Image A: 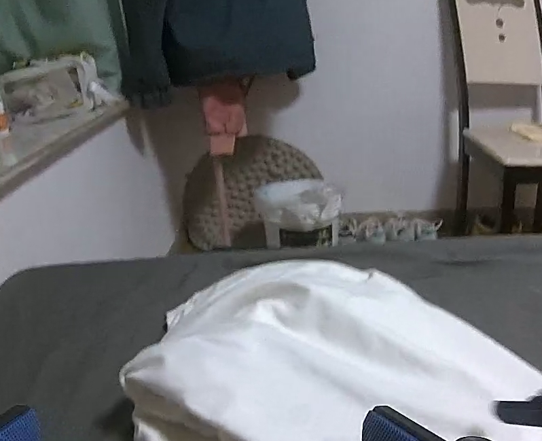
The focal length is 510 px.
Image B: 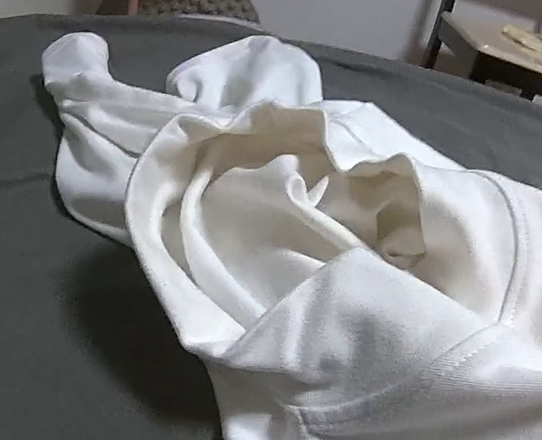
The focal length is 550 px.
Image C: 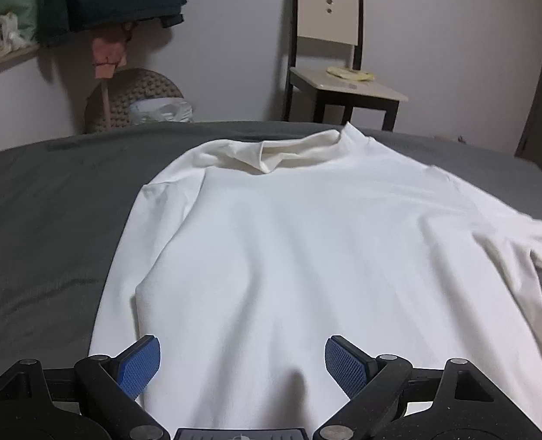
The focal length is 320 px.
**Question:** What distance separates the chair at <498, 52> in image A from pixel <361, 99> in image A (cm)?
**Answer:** Looks like 52 cm.

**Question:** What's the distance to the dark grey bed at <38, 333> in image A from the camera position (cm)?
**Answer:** Around 54 cm.

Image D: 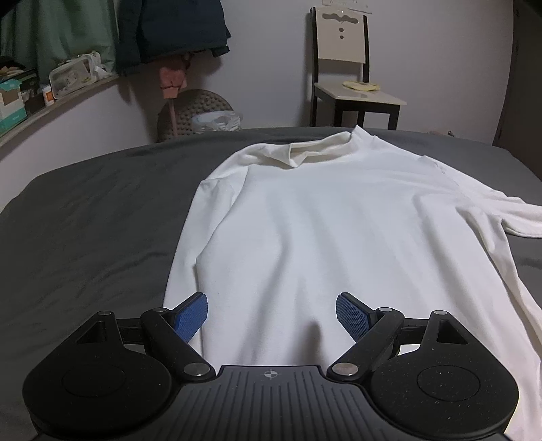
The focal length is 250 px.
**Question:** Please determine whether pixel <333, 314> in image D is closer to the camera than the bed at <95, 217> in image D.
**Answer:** yes

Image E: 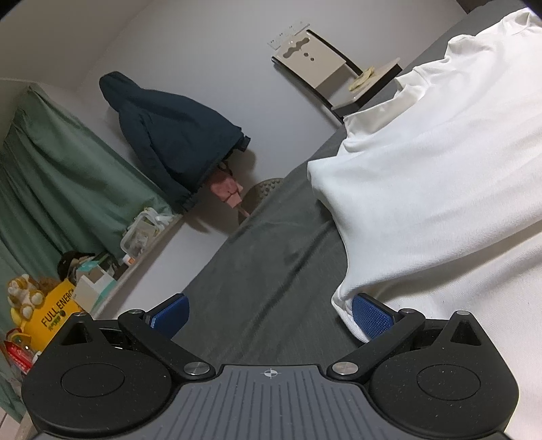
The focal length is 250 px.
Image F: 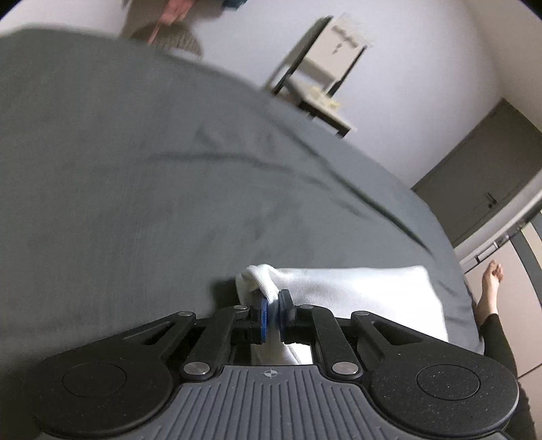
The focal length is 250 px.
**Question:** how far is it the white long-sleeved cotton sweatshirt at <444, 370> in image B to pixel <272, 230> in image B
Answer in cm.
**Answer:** Straight line: 7 cm.

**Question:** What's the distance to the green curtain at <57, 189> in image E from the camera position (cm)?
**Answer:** Close to 100 cm.

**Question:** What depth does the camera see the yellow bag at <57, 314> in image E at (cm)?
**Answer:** Roughly 67 cm from the viewpoint.

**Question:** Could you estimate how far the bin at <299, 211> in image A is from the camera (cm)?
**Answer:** I'd say 143 cm.

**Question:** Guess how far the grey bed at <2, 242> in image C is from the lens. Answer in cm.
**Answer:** 22 cm or so.

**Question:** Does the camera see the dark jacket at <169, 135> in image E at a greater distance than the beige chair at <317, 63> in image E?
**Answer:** no

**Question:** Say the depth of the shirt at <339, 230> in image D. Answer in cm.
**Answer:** Maybe 25 cm.

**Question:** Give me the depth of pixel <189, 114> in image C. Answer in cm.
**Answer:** Roughly 123 cm.

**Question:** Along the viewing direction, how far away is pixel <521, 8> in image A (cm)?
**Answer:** That's 151 cm.

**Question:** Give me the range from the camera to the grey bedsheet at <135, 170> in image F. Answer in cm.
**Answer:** It's 17 cm away.

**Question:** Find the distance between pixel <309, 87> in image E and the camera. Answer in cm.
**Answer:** The camera is 135 cm from pixel <309, 87> in image E.

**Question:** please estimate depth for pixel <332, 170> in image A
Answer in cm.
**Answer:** Approximately 181 cm.

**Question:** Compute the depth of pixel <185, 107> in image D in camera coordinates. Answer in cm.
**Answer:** About 128 cm from the camera.

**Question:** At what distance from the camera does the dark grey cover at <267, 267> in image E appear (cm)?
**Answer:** I'd say 33 cm.

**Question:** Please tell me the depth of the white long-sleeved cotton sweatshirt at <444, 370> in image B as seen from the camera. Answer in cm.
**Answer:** Roughly 13 cm.

